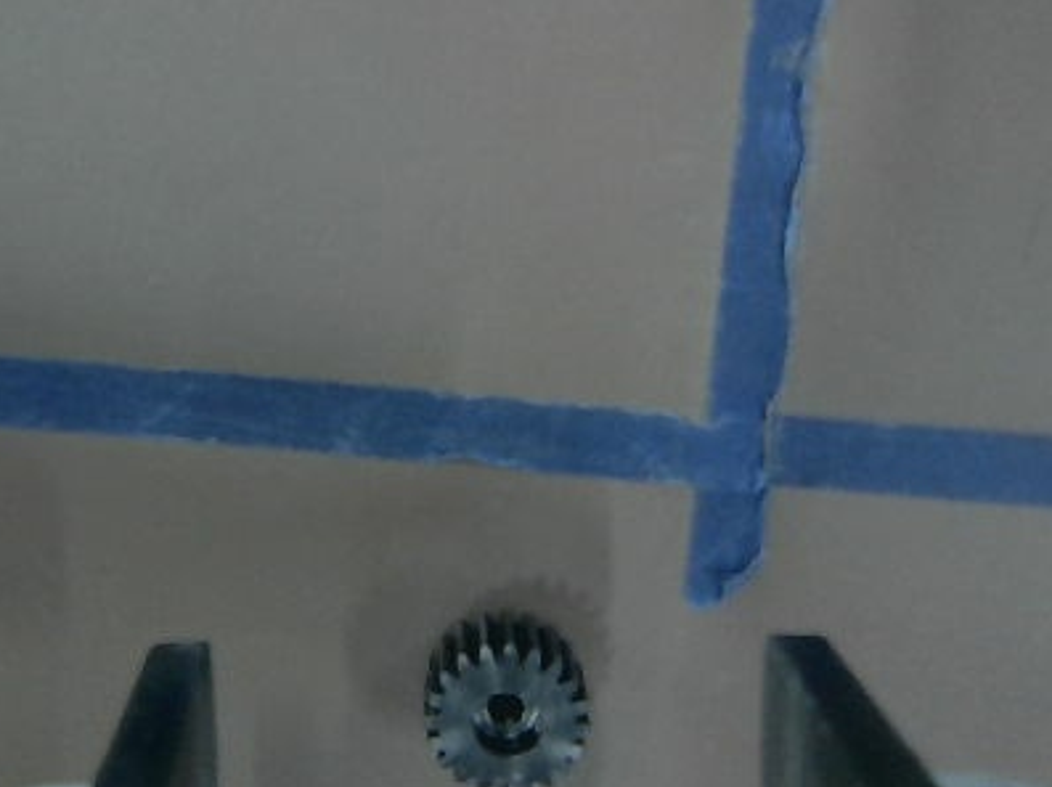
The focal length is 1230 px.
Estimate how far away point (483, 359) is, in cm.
16.6
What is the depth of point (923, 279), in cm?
16.3
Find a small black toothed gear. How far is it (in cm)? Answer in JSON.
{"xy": [507, 690], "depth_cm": 16.6}
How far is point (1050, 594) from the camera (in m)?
0.168
